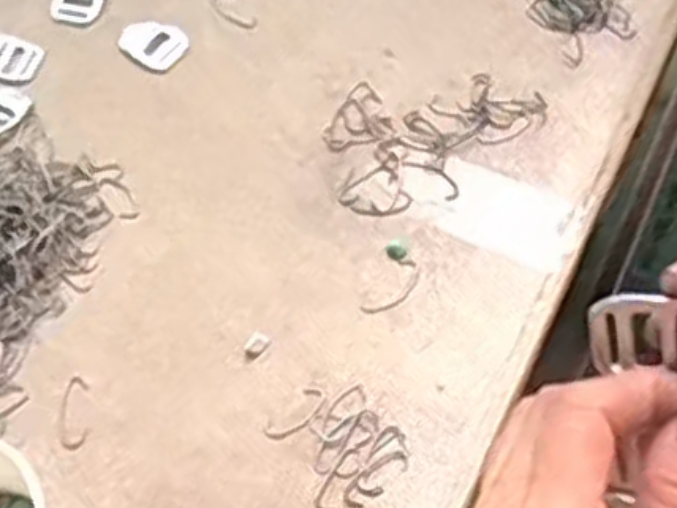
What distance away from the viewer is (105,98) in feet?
1.975

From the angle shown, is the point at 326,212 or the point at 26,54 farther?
the point at 26,54

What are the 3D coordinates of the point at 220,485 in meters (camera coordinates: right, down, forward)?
(-0.054, 0.107, 0.478)

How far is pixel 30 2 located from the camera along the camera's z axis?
0.652 m

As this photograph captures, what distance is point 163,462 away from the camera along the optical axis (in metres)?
0.485

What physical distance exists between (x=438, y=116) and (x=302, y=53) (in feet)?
0.308

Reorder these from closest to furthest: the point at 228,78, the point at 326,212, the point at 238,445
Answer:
the point at 238,445, the point at 326,212, the point at 228,78

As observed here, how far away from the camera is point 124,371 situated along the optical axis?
511mm

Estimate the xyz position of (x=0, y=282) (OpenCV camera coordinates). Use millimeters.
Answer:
(-172, 15, 533)

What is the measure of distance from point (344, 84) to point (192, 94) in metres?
0.088

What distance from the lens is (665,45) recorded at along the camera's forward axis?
588mm

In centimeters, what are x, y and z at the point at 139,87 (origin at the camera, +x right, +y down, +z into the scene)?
(-11.5, -9.6, 60.5)

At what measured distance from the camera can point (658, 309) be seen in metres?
0.275

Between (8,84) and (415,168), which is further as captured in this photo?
(8,84)

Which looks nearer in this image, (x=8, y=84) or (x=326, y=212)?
(x=326, y=212)

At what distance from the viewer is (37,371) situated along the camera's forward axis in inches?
20.31

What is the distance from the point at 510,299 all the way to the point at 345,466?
0.383ft

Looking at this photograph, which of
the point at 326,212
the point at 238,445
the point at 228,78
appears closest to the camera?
the point at 238,445

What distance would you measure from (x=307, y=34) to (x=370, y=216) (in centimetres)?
13.7

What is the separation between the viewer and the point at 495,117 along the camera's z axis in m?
0.575

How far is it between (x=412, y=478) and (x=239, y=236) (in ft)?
0.528

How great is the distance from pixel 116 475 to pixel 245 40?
271mm

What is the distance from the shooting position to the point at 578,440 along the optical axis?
0.262 m
